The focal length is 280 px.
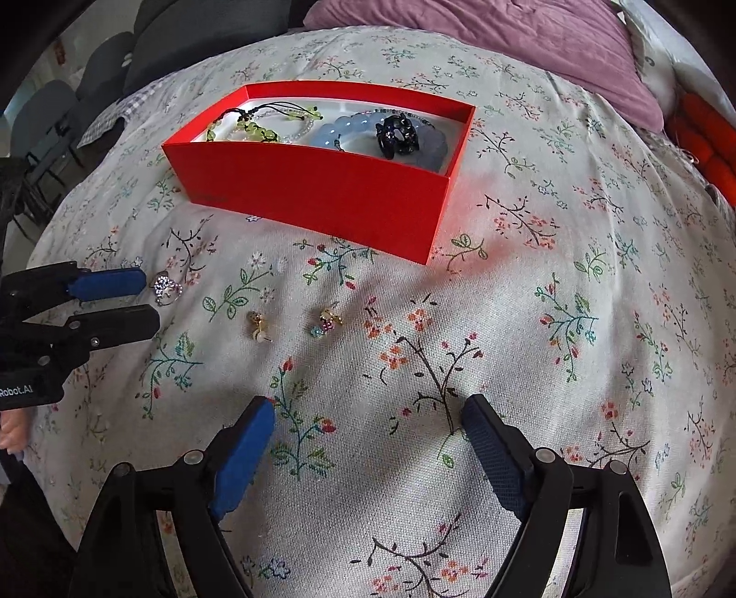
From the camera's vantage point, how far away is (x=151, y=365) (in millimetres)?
117

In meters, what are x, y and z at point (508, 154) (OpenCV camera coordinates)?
(0.112, -0.137, 0.180)

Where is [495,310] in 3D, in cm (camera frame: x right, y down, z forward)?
(6.0, -0.6, 12.5)

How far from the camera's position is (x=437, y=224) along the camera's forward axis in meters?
0.12

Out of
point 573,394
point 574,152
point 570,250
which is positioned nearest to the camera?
point 573,394

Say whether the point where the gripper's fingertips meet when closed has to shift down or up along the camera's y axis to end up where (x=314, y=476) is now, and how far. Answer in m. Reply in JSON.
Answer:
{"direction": "down", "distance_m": 0.024}

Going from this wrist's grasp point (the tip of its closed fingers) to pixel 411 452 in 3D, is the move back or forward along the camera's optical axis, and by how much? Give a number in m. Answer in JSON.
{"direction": "back", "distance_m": 0.028}

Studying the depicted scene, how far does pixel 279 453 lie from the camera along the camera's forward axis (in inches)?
4.11

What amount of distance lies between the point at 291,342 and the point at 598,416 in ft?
0.52

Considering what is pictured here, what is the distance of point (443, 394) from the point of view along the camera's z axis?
0.367ft

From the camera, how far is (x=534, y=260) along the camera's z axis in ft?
0.45

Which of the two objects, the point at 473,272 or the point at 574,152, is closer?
the point at 473,272

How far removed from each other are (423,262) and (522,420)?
0.09 metres

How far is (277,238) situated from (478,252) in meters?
0.11

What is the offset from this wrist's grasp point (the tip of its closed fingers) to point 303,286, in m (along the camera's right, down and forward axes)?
(-0.033, -0.055, 0.006)

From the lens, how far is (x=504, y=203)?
0.16 metres

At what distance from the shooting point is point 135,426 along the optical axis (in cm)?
10.3

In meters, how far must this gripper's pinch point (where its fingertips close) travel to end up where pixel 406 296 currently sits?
0.05

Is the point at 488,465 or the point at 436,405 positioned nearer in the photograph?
the point at 488,465

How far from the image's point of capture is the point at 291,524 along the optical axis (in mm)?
88

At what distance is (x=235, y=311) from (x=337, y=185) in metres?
0.08

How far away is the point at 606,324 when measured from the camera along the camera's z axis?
0.12 metres

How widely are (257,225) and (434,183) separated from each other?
107 mm

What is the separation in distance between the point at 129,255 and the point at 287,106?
15.9 cm

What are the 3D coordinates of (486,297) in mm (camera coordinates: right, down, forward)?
(56, -13, 128)

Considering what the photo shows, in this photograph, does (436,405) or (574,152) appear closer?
(436,405)

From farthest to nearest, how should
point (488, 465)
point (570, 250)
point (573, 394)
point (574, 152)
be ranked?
1. point (574, 152)
2. point (570, 250)
3. point (573, 394)
4. point (488, 465)
